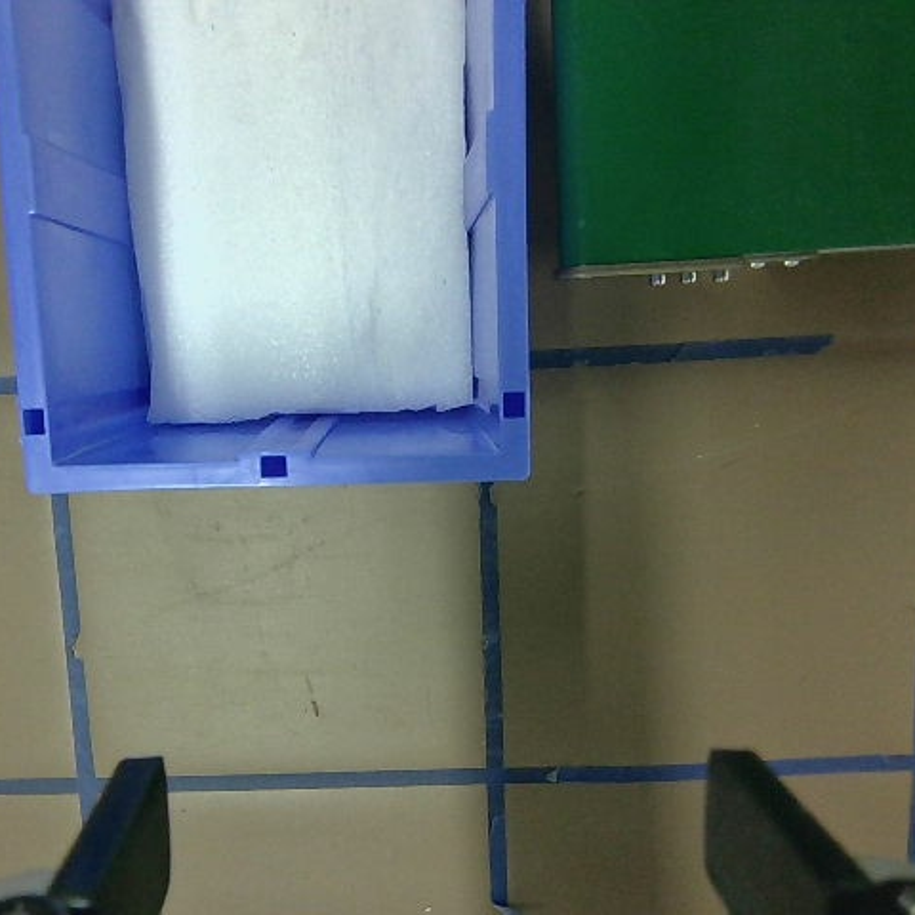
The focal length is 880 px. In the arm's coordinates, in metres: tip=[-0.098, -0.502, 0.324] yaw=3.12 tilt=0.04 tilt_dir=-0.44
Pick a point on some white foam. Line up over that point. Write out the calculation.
White foam: pixel (294, 124)
Spot straight below the gripper: (411, 506)
Gap right in the picture ≈ -0.054 m
Gap up in the picture ≈ 0.195 m
Picture right, in the arm's axes = (cos(yaw), sin(yaw)) = (cos(3.12), sin(3.12)) = (-1.000, 0.022)
Picture up, in the arm's axes = (-sin(yaw), cos(yaw)) = (-0.022, -1.000)
Move = gap right × picture right + gap up × picture up = -0.054 × (-1.000, 0.022) + 0.195 × (-0.022, -1.000) = (0.050, -0.196) m
Goal = tip + move = (-0.098, -0.502) + (0.050, -0.196) = (-0.048, -0.698) m
Length of the move = √(0.050² + (-0.196)²) = 0.202 m
Lined up already (within 0.02 m)? 0.202 ≥ 0.02, so no
